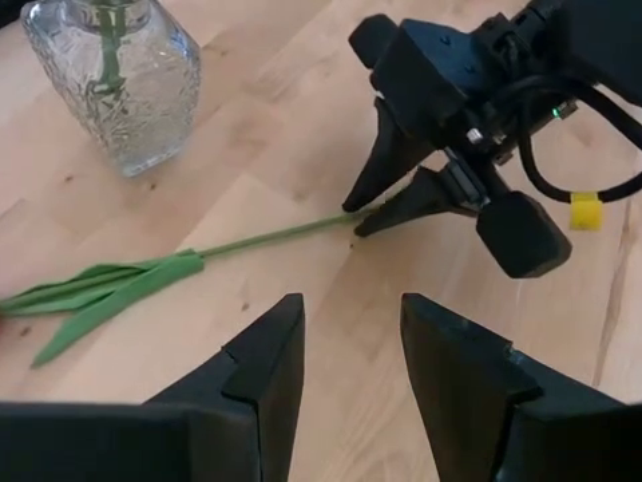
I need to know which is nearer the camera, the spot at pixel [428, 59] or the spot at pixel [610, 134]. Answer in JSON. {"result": "spot at pixel [428, 59]"}
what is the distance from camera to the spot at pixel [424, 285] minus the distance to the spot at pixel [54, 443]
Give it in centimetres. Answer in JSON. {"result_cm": 26.6}
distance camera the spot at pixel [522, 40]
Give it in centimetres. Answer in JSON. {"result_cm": 21.6}
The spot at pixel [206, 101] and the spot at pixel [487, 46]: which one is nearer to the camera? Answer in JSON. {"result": "spot at pixel [487, 46]"}
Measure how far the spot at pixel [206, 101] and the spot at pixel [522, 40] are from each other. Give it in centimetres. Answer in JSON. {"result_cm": 21.6}
